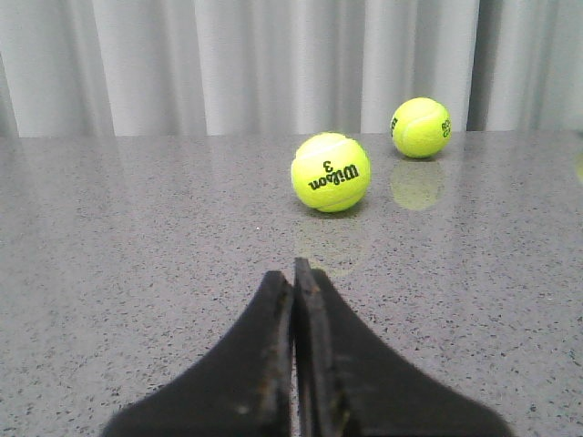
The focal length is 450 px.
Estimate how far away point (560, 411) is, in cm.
19.4
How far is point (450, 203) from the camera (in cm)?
41.2
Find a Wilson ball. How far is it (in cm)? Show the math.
Position in the image: (331, 171)
Edges: (291, 172), (371, 172)
Size in pixels = 371 - 291 = 80 px
Physical size ≈ 7.0 cm
Depth = focal length · physical size / size in pixels = 450 · 7.0 / 80 = 39.4 cm
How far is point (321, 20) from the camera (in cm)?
61.5
